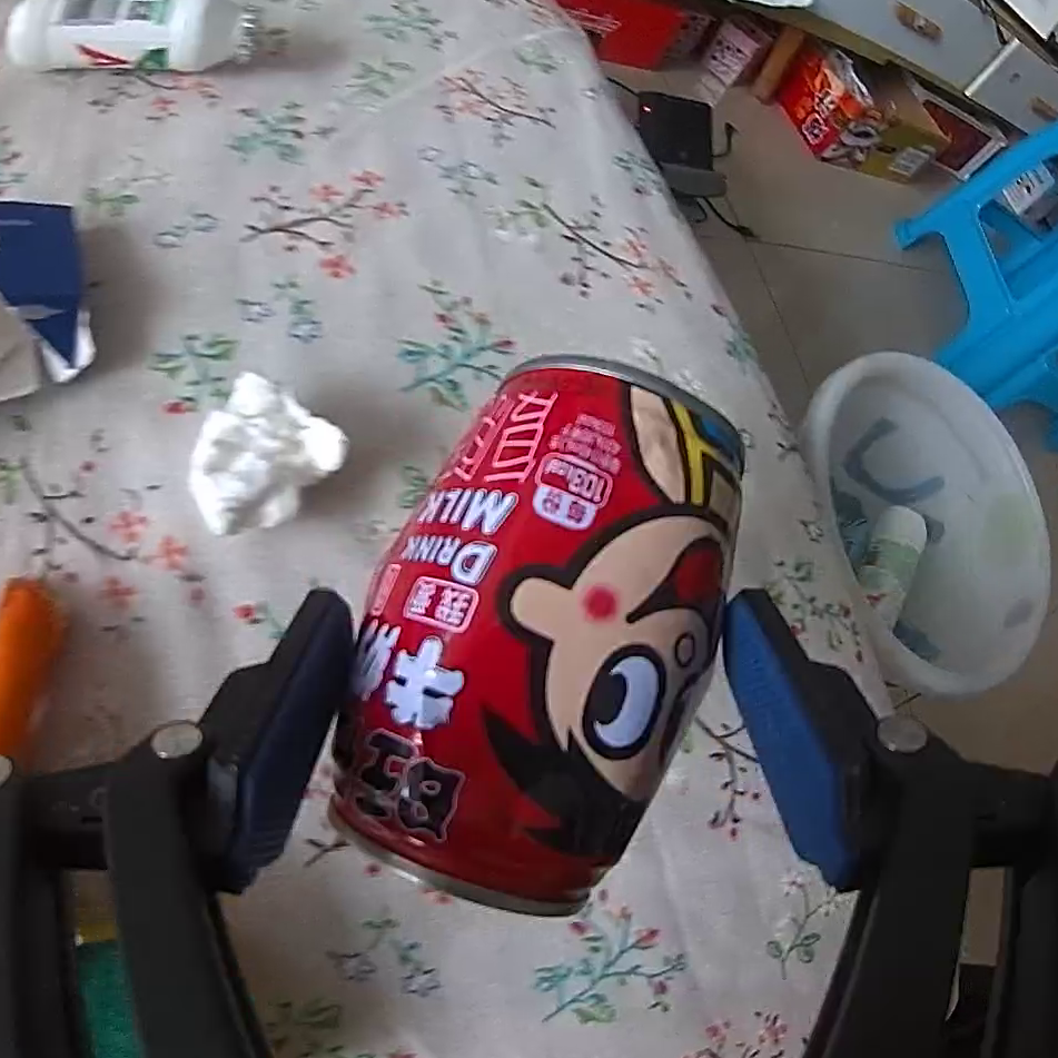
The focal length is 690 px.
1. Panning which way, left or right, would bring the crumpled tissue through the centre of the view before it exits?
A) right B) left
B) left
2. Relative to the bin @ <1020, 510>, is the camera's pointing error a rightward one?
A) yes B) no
B) no
